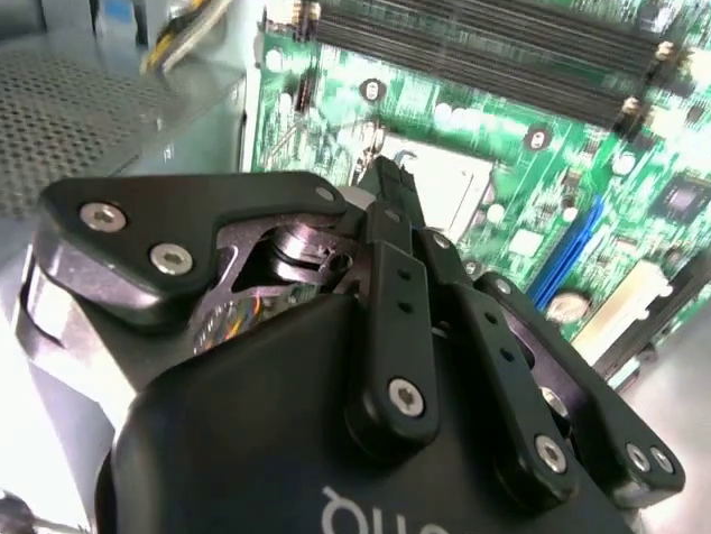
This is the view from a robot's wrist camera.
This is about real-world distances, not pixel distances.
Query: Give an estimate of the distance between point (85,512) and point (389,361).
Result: 6.2 in
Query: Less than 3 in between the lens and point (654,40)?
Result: No
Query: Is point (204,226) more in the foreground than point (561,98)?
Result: Yes
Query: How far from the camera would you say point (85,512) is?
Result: 6.4 in
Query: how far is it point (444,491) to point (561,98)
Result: 6.5 in
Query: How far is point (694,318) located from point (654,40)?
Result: 6.1 in
